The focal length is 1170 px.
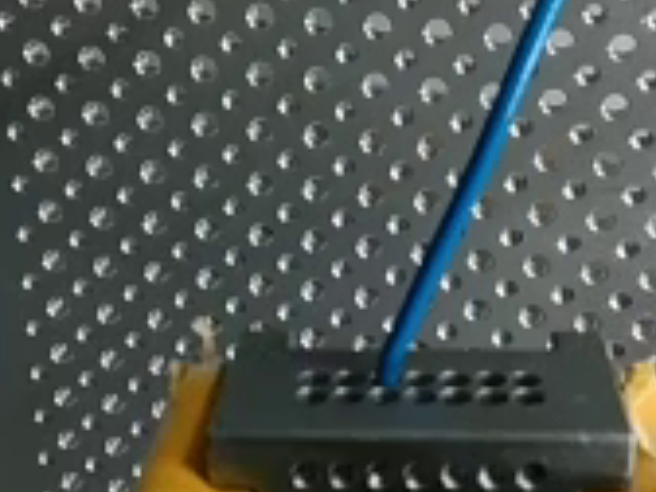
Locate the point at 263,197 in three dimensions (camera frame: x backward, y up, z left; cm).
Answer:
(-42.0, 1.7, 2.3)

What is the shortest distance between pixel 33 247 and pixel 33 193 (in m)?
0.022

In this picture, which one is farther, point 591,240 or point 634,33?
point 591,240

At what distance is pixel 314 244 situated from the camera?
42.7 centimetres

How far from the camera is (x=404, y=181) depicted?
40.6 cm

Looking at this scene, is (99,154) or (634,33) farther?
(99,154)

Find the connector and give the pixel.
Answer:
(423,396)

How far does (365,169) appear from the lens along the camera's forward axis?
408 millimetres

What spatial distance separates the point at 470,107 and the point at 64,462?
0.228m

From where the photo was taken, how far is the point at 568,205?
1.302 feet

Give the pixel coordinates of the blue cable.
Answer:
[517,68]

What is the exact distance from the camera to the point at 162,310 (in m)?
0.449

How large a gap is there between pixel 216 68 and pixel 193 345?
4.33 inches

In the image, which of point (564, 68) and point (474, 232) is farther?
point (474, 232)

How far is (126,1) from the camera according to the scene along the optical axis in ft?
1.318

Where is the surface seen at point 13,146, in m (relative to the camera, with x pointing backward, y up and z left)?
(-0.434, 0.036, 0.113)

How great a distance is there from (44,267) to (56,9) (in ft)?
0.328

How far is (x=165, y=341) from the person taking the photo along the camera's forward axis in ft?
1.490

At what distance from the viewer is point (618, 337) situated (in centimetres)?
41.4
